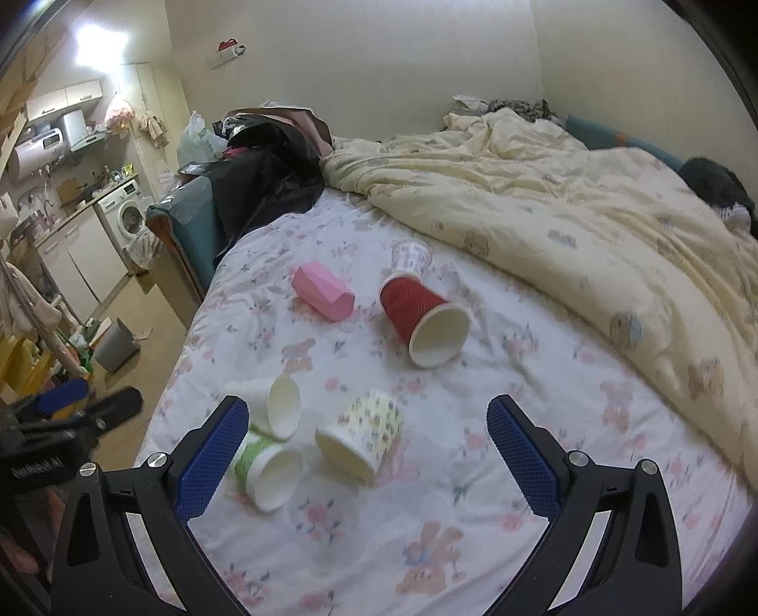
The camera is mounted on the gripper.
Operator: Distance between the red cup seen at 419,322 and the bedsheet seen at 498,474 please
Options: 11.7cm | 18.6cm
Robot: 18.6cm
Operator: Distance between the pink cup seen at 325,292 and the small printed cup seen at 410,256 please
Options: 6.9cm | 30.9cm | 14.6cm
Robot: 14.6cm
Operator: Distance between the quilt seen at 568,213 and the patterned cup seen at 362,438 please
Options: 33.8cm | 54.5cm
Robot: 54.5cm
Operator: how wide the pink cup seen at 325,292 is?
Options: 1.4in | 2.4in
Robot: 2.4in
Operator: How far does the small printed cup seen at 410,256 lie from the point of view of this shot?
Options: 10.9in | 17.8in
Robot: 17.8in
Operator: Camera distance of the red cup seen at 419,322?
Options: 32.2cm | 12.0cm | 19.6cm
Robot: 32.2cm
